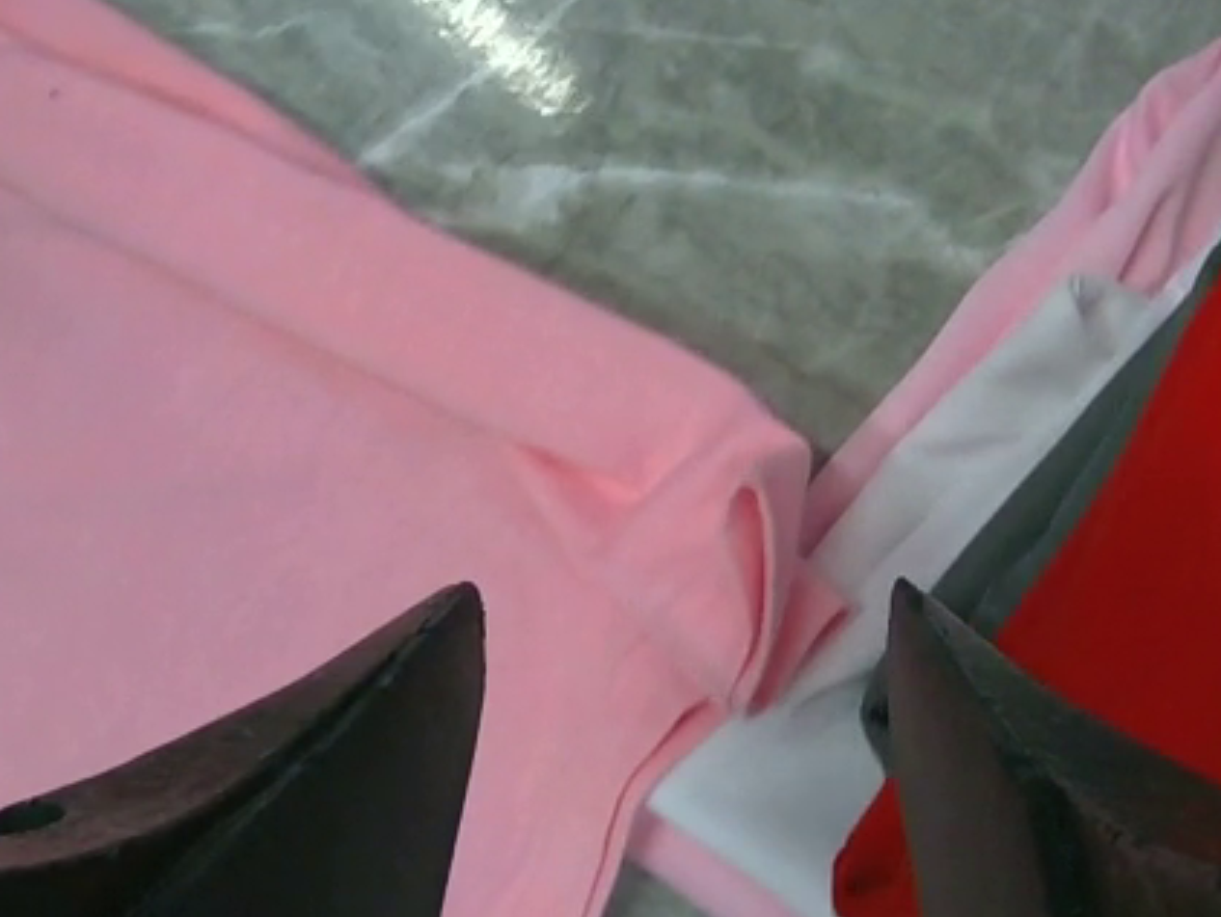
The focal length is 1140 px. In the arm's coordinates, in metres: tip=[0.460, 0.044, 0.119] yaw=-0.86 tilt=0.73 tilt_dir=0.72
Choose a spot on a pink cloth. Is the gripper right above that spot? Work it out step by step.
Pink cloth: at (149, 412)
Spot straight below the gripper: (697, 524)
Gap right in the picture ≈ -0.125 m
Gap up in the picture ≈ 0.016 m
Picture right, in the arm's axes = (cos(yaw), sin(yaw)) = (cos(-0.86), sin(-0.86)) = (0.652, -0.758)
Picture up, in the arm's axes = (-sin(yaw), cos(yaw)) = (0.758, 0.652)
Move = gap right × picture right + gap up × picture up = -0.125 × (0.652, -0.758) + 0.016 × (0.758, 0.652) = (-0.069, 0.105) m
New position = tip + move = (0.460, 0.044) + (-0.069, 0.105) = (0.391, 0.149) m
Length of the move = √((-0.069)² + 0.105²) = 0.126 m
Lined up (within 0.02 m)? 0.126 ≥ 0.02, so no
